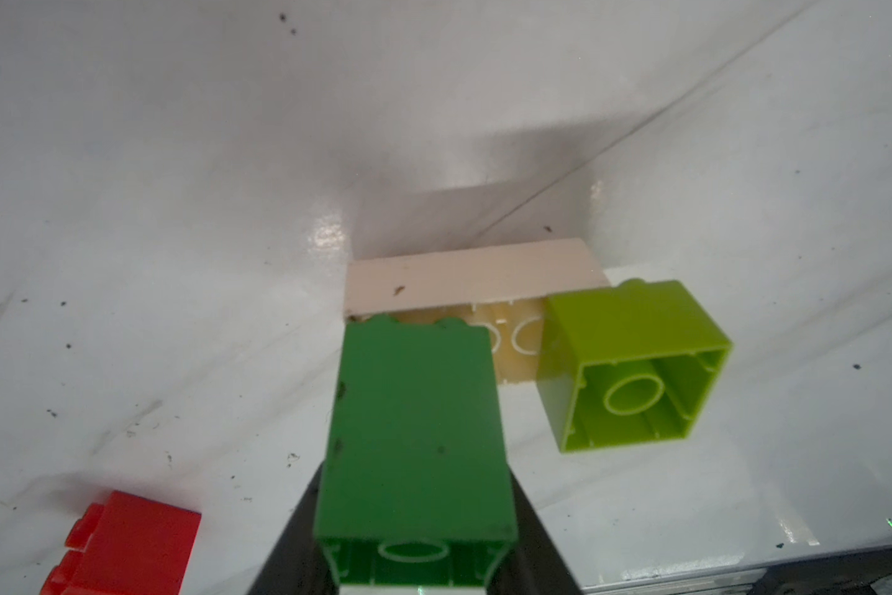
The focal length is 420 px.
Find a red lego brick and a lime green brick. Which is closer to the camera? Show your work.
Red lego brick: pixel (117, 577), depth ≈ 15.8 cm
Lime green brick: pixel (634, 349), depth ≈ 8.2 cm
Depths: 8.2 < 15.8
Closer to the camera: lime green brick
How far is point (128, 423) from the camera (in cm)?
14.7
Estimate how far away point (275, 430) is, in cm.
15.5
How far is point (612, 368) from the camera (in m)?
0.085
